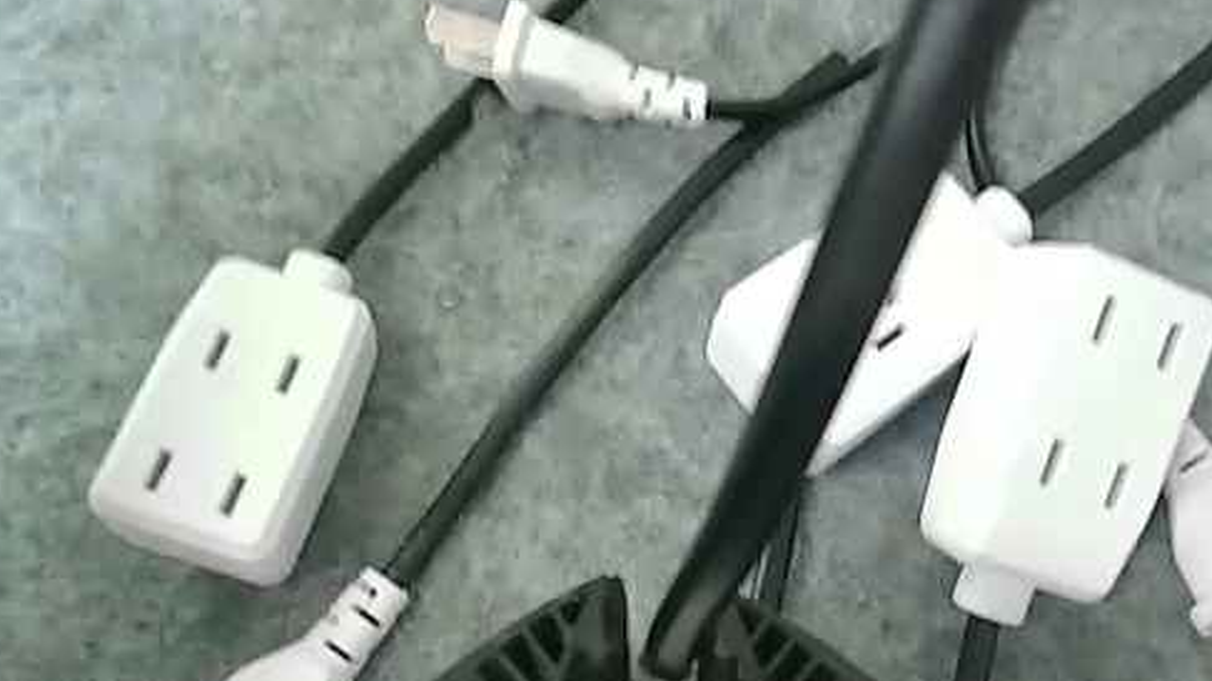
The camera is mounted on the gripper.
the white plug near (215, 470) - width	0.033 m
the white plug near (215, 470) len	0.058 m
